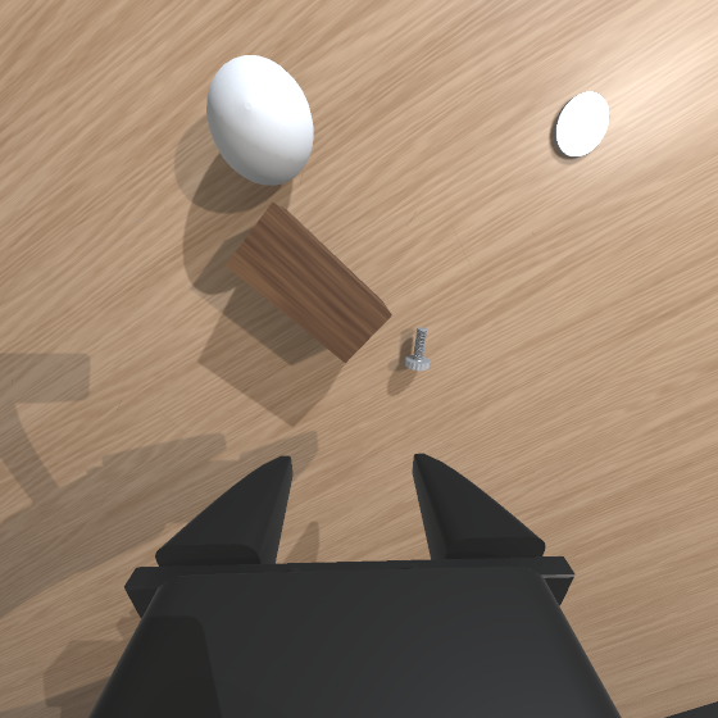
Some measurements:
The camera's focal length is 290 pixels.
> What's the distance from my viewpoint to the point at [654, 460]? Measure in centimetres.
The point at [654, 460] sits about 22.4cm away.
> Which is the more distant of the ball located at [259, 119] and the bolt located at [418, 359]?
The bolt.
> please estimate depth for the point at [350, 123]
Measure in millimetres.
Around 133mm.
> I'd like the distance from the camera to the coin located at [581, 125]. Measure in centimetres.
About 13.7cm from the camera.
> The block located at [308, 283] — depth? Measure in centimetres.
The block located at [308, 283] sits about 12.6cm away.
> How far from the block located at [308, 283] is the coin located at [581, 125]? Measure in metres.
Just about 0.149m.
